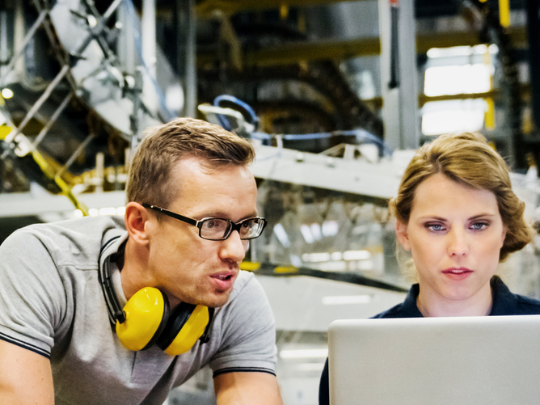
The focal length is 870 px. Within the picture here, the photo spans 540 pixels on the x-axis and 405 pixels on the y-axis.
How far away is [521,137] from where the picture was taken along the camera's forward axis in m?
6.04

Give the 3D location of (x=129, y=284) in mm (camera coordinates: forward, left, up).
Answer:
(1545, 252, -146)

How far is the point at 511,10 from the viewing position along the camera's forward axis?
6732 millimetres

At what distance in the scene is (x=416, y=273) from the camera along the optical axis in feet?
5.99

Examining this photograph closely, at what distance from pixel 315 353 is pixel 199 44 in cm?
322

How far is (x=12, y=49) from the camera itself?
3875 millimetres

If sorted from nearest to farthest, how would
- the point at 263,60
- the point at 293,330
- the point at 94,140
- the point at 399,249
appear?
the point at 399,249, the point at 293,330, the point at 94,140, the point at 263,60

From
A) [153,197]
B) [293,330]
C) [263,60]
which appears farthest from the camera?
[263,60]

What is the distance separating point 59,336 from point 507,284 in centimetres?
96

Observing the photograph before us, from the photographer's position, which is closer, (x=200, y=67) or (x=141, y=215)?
(x=141, y=215)

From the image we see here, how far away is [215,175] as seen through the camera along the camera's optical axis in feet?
5.04

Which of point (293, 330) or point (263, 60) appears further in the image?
point (263, 60)

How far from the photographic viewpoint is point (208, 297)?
1.47 metres

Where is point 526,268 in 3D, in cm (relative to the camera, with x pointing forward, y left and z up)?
(331, -92, -25)

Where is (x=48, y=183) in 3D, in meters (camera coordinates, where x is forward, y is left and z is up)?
(4.04, 1.04, 0.09)

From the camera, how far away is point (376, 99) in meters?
7.38

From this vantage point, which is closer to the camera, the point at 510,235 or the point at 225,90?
the point at 510,235

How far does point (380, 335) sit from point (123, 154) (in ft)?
11.2

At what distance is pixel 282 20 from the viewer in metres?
5.93

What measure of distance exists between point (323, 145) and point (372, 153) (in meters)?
3.76

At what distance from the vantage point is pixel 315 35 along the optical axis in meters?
6.40

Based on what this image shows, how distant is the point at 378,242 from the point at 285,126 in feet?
12.7

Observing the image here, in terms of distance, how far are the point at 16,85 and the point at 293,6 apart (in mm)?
2630
